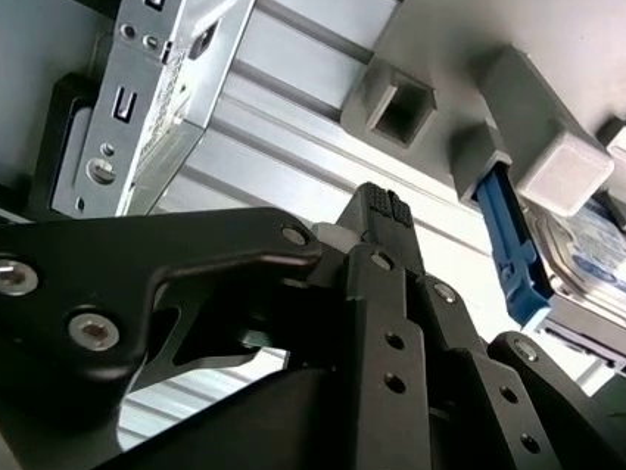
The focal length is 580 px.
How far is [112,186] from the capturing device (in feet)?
0.67

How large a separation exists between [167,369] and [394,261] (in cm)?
5.3

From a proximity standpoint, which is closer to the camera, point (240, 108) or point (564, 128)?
point (564, 128)

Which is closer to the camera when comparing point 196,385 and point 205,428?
point 205,428

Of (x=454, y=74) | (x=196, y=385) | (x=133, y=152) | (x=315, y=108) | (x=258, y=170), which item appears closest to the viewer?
(x=133, y=152)

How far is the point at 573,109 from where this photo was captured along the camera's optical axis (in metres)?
0.34

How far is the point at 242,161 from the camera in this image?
38.5 cm

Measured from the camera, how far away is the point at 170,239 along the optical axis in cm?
9.7

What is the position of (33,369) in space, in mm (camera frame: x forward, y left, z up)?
(68, 32, -15)

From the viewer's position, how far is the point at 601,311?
0.772 ft

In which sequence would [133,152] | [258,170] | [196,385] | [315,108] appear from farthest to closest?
[196,385] > [258,170] > [315,108] > [133,152]

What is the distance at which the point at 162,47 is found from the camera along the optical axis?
17.8 cm

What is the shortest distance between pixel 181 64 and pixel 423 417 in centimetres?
25.2

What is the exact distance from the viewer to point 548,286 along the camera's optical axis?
0.23 metres

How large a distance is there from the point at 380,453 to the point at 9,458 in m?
0.04

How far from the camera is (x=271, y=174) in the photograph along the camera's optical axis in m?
0.39

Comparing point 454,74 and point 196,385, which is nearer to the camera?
point 454,74

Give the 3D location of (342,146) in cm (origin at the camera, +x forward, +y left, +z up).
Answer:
(37.4, -1.9, 5.6)

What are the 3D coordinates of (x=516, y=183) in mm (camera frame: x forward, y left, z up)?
(221, -78, 20)

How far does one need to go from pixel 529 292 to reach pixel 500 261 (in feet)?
0.14

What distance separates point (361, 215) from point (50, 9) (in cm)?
12.3

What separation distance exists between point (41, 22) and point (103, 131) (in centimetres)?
3.9

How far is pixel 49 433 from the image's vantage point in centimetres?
6.9
